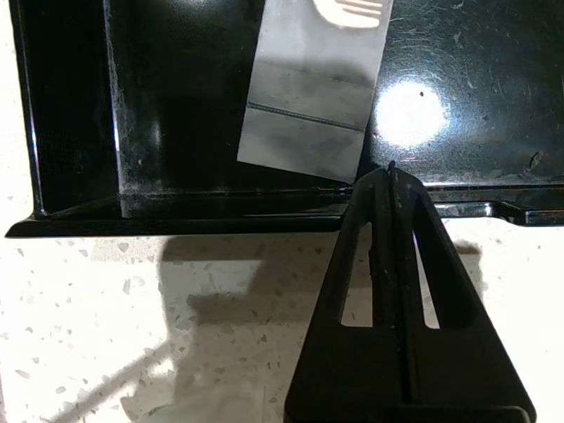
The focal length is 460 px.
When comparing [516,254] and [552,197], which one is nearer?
[552,197]

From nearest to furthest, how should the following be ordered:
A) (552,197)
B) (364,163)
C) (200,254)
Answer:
(552,197), (364,163), (200,254)

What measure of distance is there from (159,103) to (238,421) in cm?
11.5

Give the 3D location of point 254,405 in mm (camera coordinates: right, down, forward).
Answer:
(-10, 71, 172)

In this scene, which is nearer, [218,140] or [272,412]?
[218,140]

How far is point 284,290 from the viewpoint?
16.5 cm

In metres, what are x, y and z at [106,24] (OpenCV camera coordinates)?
(-0.053, -0.058, 0.149)

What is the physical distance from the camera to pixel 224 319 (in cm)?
17.0

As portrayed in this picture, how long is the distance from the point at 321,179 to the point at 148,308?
0.261ft

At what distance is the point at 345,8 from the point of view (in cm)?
13.4

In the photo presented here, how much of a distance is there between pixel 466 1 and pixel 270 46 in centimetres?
6.2

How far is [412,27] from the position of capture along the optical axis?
138mm

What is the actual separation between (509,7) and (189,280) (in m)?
0.140

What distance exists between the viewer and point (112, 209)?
138 millimetres

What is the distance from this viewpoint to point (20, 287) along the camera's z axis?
0.592ft

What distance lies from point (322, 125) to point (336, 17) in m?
0.032

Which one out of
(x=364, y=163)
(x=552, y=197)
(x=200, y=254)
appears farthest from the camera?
(x=200, y=254)

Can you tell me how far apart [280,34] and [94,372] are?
0.450ft

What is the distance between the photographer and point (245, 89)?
0.483ft

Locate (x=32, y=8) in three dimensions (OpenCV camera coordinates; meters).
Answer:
(-0.060, -0.049, 0.120)

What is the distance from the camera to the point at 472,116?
5.46 inches

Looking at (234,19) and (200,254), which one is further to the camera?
(200,254)

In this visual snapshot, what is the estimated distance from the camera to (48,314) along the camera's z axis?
18.0 centimetres
